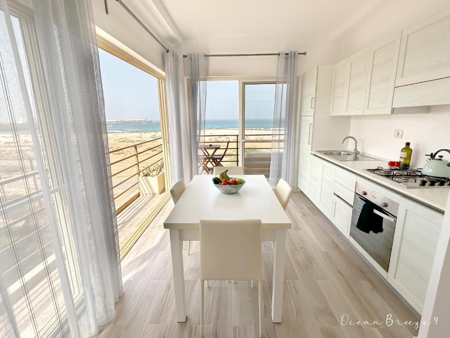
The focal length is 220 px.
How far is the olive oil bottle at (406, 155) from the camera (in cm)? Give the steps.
Edges: (408, 141), (403, 168)
Real size ~ 28.0 cm
Size in pixels = sqrt((408 - 403)**2 + (168 - 141)**2) = 27 px
Depth = focal length * real size / size in pixels = 220 * 28.0 / 27 = 228.1 cm
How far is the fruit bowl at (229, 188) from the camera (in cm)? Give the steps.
Edges: (214, 185), (245, 182)
Real size ~ 26.5 cm
Size in pixels = sqrt((245 - 214)**2 + (185 - 182)**2) = 31 px
Depth = focal length * real size / size in pixels = 220 * 26.5 / 31 = 188.1 cm
